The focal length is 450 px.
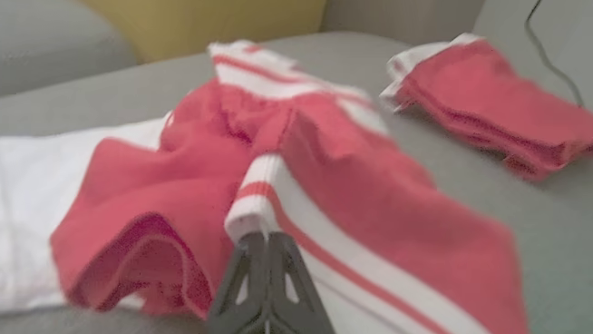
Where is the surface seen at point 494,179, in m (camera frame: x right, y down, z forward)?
(0.146, 0.009, 0.341)

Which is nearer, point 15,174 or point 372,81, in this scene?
point 15,174

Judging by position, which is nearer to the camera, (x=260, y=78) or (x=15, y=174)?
(x=260, y=78)

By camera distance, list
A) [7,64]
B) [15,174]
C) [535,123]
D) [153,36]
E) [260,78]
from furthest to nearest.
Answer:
1. [153,36]
2. [7,64]
3. [535,123]
4. [15,174]
5. [260,78]

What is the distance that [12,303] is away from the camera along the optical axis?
17.0 centimetres

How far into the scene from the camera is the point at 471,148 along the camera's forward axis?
0.37 m

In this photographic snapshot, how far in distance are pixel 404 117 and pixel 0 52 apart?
0.41 meters

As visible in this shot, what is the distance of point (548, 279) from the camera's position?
0.26 meters

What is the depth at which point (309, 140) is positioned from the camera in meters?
0.14

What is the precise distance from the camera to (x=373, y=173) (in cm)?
14.7

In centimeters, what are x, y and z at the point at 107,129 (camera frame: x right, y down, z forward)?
(-12.3, -2.4, 28.1)

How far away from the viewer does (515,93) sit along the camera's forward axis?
37.7 centimetres

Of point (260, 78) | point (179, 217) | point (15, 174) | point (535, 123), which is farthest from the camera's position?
point (535, 123)

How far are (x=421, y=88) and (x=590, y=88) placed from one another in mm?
633

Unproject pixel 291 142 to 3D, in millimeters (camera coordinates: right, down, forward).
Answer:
(-2, -7, 134)

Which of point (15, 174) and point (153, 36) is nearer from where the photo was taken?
point (15, 174)

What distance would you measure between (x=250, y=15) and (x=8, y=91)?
305 mm

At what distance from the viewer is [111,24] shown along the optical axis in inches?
22.96

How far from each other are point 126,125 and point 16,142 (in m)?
0.07

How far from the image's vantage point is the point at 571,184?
0.37 meters

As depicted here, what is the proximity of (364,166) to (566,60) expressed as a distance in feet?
2.78

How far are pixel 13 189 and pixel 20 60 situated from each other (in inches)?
11.61

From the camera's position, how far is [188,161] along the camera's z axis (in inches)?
5.99
